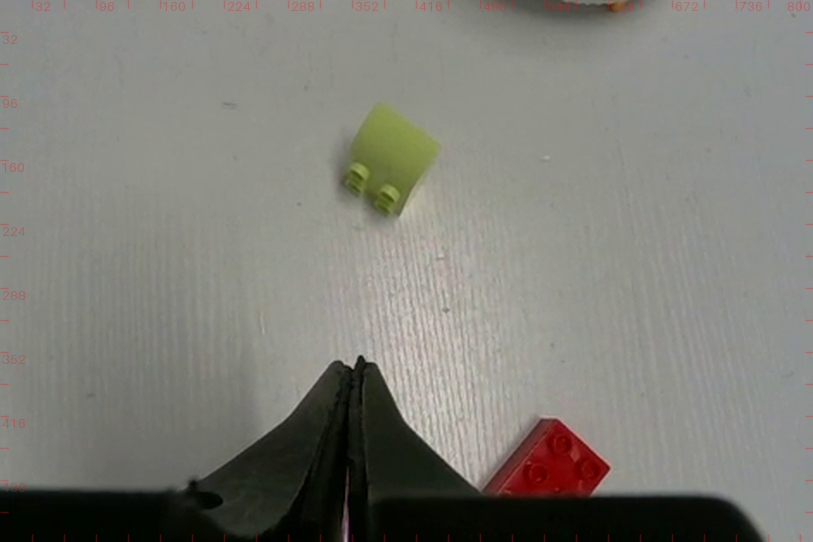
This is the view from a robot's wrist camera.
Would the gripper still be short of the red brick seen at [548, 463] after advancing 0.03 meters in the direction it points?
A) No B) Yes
B
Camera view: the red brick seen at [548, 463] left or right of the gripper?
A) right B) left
A
